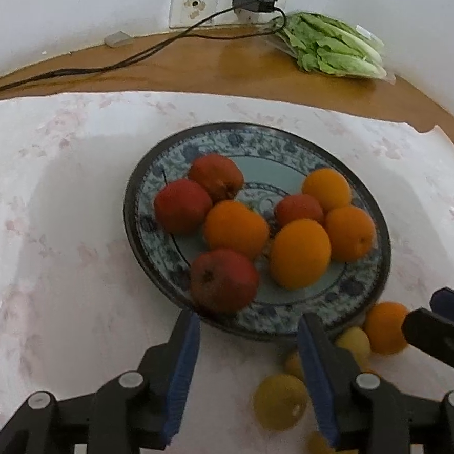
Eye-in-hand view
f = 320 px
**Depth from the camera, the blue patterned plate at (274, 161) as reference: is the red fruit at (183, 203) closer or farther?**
closer

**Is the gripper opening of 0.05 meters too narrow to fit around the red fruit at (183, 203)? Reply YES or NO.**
NO.

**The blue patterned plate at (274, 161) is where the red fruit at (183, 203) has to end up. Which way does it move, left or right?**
right

